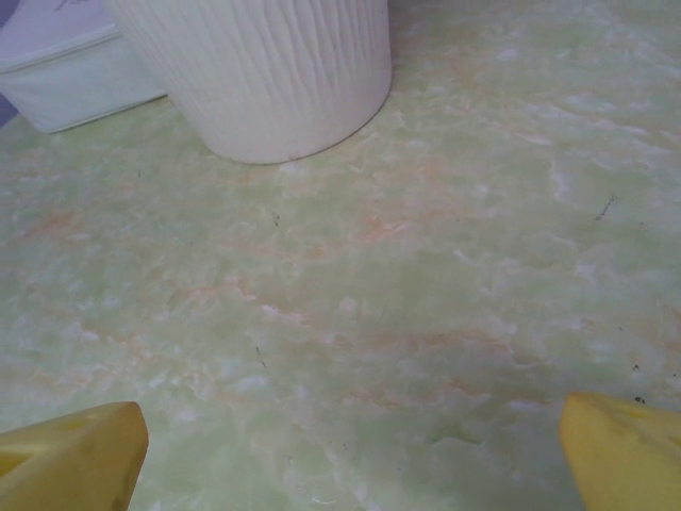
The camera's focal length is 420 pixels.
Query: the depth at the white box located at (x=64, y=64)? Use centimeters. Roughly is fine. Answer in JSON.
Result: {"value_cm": 47}
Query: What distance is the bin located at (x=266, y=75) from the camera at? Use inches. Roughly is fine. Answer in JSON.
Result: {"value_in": 12}
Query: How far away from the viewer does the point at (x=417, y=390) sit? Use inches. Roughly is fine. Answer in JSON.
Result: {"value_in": 10}
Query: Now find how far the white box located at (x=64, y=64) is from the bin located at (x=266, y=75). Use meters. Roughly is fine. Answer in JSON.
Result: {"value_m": 0.32}
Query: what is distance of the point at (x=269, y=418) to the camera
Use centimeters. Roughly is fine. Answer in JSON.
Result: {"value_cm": 26}
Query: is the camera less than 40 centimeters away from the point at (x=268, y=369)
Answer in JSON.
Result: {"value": true}
